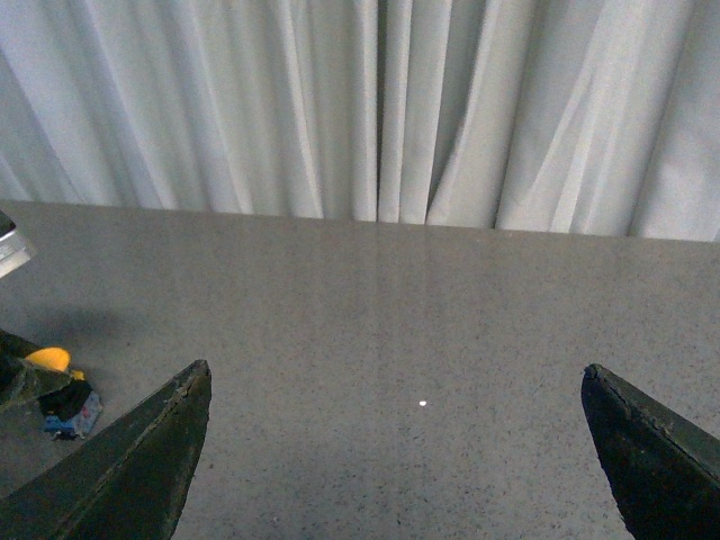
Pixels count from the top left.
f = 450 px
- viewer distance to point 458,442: 33.6 cm
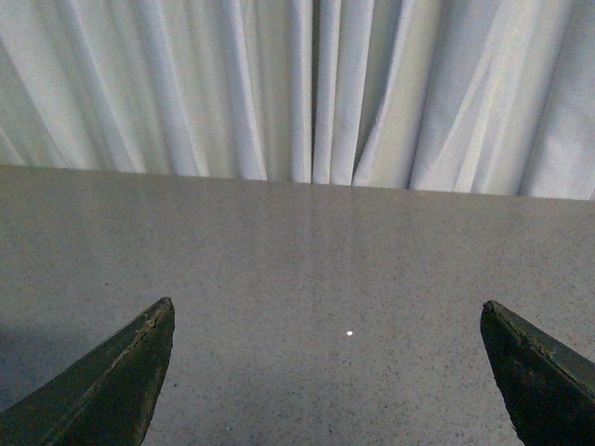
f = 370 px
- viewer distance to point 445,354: 34.6 cm
